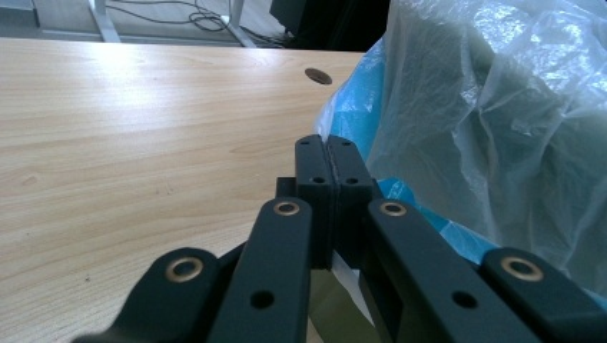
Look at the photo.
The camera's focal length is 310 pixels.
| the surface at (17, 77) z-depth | 28.2 centimetres |
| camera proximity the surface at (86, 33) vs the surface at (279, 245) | the surface at (279, 245) |
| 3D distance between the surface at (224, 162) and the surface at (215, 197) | 4.6 centimetres |
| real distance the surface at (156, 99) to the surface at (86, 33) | 147.6 centimetres |
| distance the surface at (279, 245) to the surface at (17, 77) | 35.1 centimetres |
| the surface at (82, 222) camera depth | 21.2 centimetres |
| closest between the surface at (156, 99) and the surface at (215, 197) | the surface at (215, 197) |
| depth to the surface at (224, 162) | 29.9 centimetres |
